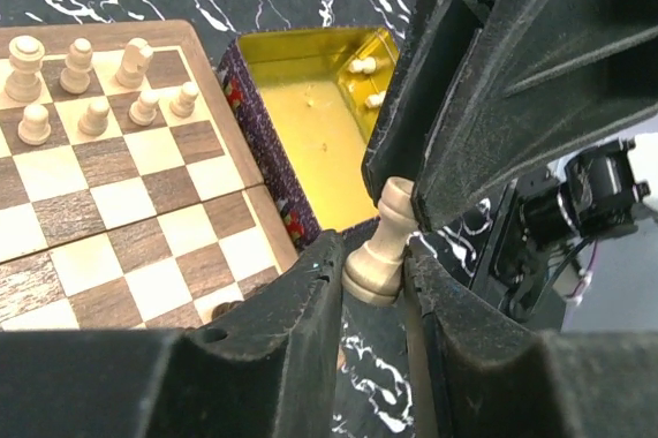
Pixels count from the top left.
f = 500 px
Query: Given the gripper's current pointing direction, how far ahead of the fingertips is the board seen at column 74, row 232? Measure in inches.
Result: 3.1 inches
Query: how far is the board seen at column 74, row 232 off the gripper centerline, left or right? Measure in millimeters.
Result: 173 millimeters to the left
